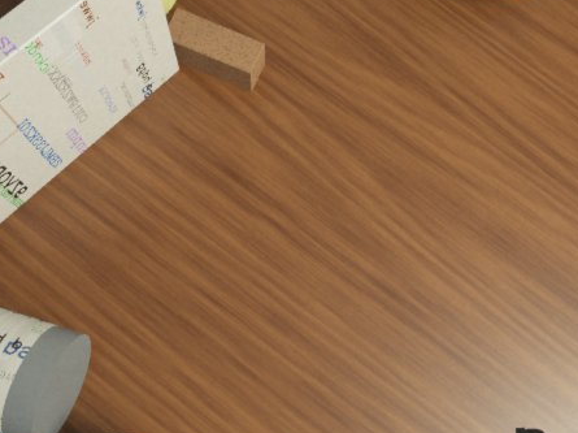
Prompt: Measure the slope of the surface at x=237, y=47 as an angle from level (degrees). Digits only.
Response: 0

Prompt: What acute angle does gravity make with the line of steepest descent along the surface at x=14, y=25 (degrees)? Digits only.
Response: 90

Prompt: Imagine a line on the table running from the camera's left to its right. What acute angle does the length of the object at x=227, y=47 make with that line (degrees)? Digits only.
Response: 22

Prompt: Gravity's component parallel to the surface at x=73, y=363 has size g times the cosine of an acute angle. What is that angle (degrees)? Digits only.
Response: 0

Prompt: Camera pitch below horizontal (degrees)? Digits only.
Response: 73

